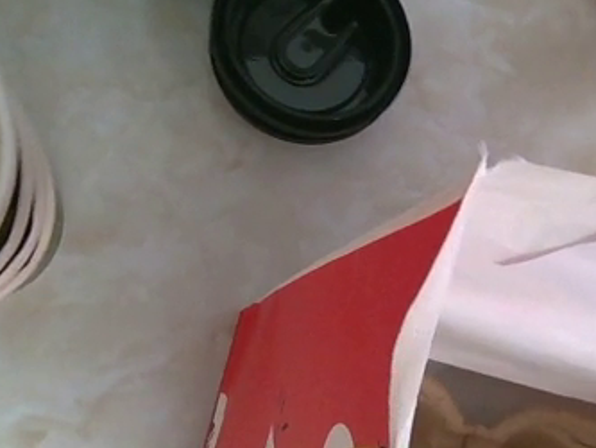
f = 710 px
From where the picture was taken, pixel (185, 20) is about 34 centimetres away.
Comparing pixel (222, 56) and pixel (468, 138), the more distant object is pixel (468, 138).
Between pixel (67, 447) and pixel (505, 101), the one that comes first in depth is pixel (67, 447).
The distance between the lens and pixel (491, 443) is 30 centimetres.
